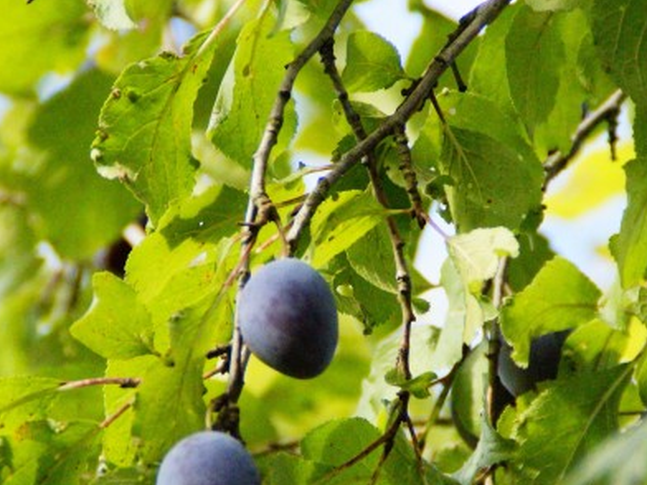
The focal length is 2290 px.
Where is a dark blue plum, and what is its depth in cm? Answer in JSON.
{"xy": [289, 319], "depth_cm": 62.1}
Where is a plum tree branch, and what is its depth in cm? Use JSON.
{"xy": [281, 103], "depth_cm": 67.4}
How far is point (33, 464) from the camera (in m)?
0.71
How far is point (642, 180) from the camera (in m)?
0.74
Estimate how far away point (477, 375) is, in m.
0.82
